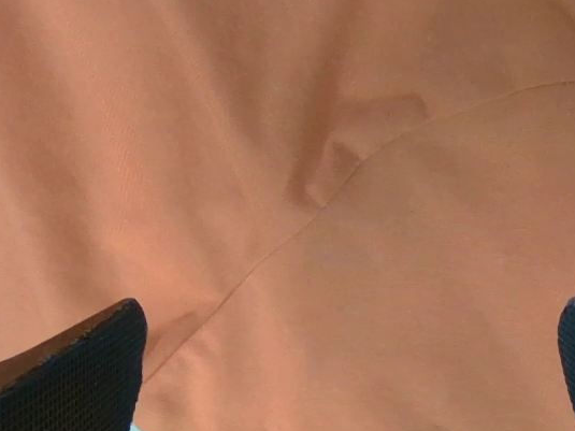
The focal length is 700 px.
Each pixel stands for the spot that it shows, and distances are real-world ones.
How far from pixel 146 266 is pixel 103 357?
0.126 meters

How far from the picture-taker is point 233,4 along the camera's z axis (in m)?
0.209

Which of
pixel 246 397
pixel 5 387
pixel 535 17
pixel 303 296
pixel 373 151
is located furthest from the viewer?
pixel 246 397

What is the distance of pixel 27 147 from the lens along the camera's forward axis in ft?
0.820

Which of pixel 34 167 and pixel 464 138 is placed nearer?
pixel 464 138

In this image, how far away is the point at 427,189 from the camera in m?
0.210

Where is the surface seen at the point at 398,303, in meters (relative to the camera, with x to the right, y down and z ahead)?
(0.037, 0.029, 0.226)

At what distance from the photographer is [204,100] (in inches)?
8.78

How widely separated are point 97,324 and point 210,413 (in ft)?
0.484

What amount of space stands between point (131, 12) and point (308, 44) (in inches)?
2.26

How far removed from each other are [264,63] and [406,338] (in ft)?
0.328

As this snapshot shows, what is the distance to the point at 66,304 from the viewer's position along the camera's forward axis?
26.9cm

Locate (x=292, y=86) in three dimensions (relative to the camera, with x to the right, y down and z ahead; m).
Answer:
(0.002, -0.039, 0.212)

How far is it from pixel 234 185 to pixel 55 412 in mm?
129

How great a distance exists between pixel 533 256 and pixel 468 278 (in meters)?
0.022

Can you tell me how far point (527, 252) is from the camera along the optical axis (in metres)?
0.206

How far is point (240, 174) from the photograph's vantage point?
0.228 m

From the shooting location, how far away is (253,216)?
0.760 feet

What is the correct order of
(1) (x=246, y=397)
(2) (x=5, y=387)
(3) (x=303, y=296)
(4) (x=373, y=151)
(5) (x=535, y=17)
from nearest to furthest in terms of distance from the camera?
1. (2) (x=5, y=387)
2. (5) (x=535, y=17)
3. (4) (x=373, y=151)
4. (3) (x=303, y=296)
5. (1) (x=246, y=397)

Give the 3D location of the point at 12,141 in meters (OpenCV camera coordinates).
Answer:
(-0.095, -0.026, 0.251)

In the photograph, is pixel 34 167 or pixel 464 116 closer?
pixel 464 116

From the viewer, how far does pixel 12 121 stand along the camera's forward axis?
0.248 m

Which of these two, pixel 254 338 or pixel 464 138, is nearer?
pixel 464 138
